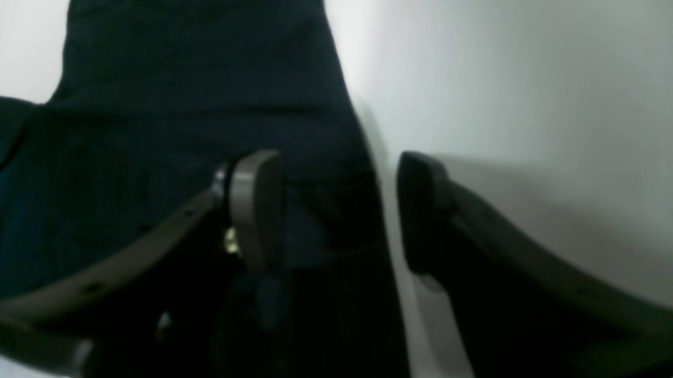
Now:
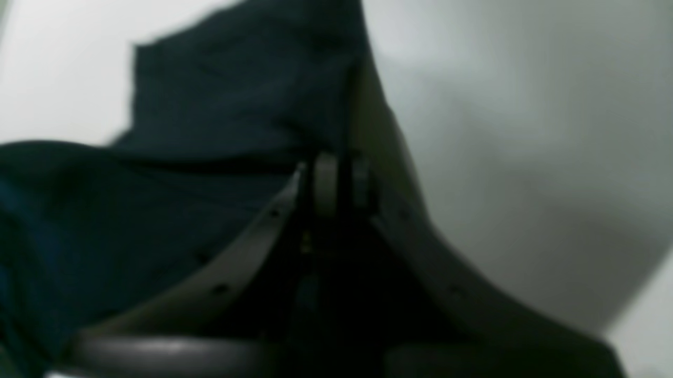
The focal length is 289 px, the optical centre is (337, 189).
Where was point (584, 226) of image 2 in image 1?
[660, 271]
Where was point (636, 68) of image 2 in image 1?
out of view
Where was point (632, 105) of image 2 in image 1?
out of view
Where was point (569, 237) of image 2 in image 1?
[640, 281]
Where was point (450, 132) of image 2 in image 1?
[527, 142]
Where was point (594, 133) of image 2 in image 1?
out of view
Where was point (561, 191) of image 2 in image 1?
[643, 230]
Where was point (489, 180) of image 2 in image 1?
[562, 206]
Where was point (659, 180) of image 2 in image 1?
out of view
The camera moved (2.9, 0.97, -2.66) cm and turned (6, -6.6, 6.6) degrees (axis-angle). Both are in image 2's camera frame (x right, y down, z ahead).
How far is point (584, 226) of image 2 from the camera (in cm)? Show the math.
Match in image 1: (660, 271)
Lens distortion: too large to triangulate
Depth by eye: about 10.3 cm
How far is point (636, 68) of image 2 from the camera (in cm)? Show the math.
Match in image 1: out of view, so can't triangulate
Depth by eye: about 9.6 cm
